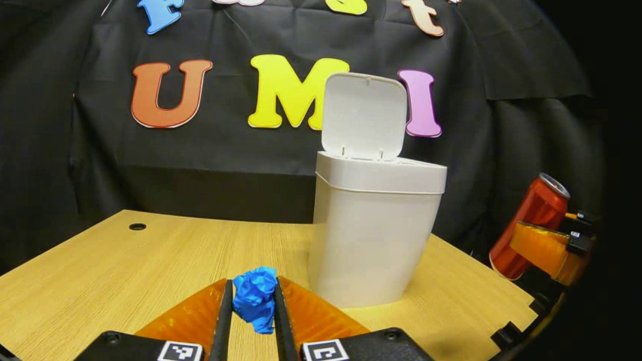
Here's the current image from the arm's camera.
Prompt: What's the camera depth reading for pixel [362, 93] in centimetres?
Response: 47.1

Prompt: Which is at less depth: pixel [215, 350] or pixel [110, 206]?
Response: pixel [215, 350]

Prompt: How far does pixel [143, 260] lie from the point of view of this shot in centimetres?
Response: 37.6

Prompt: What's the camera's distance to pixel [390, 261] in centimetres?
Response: 35.6

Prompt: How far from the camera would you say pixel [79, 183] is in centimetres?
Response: 55.0

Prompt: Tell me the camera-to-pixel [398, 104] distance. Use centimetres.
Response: 48.7

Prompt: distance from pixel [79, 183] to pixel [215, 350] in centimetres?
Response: 96.7

